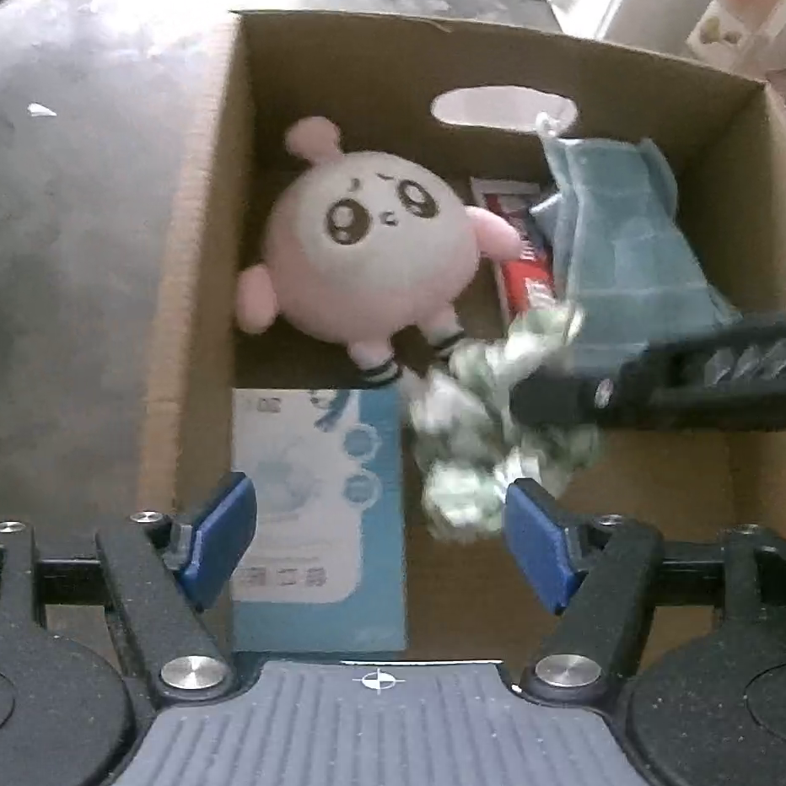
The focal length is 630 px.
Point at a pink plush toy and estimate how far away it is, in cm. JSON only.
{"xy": [372, 258], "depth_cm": 24.6}
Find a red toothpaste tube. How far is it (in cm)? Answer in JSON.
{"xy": [524, 275], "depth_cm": 30.3}
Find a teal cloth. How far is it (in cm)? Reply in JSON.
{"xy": [625, 241], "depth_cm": 30.1}
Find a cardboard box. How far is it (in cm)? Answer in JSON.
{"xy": [199, 258], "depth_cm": 18.8}
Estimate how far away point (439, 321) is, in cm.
28.0
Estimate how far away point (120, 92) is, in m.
0.853
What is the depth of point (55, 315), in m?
0.695
